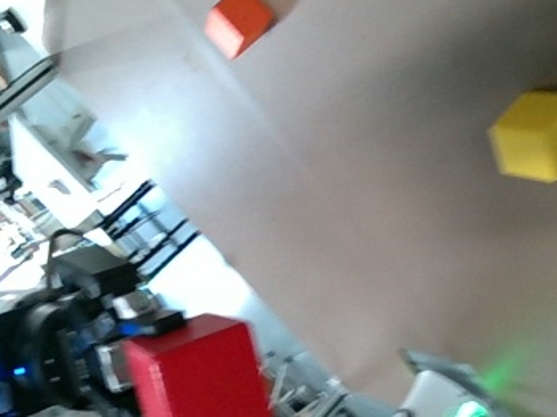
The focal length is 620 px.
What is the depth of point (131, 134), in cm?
143.0
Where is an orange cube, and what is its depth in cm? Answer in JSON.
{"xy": [236, 23], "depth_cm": 67.4}
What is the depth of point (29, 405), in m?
0.390
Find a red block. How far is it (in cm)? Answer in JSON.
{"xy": [201, 392], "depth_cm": 32.2}
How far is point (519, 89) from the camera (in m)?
0.501
